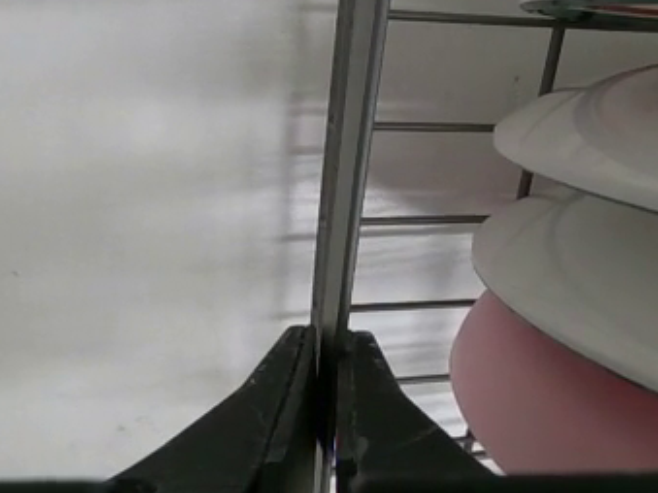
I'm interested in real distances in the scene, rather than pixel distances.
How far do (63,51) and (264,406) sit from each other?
13.8 centimetres

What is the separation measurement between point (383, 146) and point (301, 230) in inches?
1.47

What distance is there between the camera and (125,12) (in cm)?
20.1

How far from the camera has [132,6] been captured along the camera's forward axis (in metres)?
0.201

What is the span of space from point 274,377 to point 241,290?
0.138 meters

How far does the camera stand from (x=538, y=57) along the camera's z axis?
0.792ft

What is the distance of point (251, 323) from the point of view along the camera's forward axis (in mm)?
259

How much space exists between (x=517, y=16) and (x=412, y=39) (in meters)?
0.035

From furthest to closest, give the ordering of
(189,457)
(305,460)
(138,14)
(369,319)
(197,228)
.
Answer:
(369,319), (197,228), (138,14), (305,460), (189,457)

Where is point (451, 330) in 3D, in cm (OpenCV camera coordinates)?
(4.5, 3.1, 28.0)

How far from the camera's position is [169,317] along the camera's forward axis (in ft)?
0.820

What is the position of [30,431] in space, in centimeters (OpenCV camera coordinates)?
(-10.2, 6.3, 26.0)

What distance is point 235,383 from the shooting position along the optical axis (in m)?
0.270

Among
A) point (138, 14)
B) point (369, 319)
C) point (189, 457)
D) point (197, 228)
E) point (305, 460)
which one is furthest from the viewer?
point (369, 319)

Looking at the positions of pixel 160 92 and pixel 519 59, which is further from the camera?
pixel 519 59

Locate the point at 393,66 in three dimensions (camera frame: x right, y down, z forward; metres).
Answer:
(0.019, -0.054, 0.228)

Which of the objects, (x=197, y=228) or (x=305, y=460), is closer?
(x=305, y=460)

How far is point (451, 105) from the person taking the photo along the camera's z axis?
0.792ft

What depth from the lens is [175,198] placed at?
230 millimetres

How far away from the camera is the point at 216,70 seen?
21.4 cm

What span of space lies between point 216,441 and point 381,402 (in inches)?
0.93

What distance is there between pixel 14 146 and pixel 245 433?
150 mm
